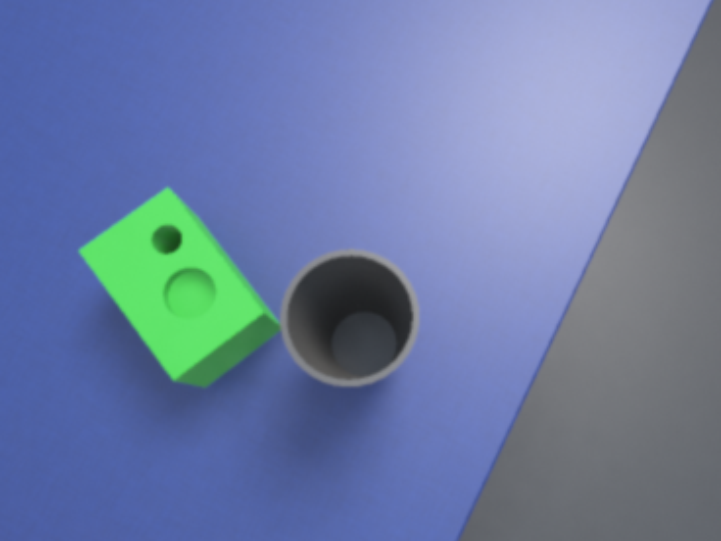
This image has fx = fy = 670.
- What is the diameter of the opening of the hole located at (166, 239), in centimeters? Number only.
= 1.7
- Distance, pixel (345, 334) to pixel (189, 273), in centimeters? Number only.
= 9.9
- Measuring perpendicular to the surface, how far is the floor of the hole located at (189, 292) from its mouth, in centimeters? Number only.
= 0.8
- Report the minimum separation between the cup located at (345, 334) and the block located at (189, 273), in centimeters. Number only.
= 2.4
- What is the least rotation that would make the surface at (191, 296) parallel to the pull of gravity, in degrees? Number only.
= 90
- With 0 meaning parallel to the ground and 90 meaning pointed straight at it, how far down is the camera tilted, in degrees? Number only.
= 76
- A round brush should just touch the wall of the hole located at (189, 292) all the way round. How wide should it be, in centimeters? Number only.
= 2.9
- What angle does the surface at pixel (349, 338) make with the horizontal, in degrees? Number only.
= 0
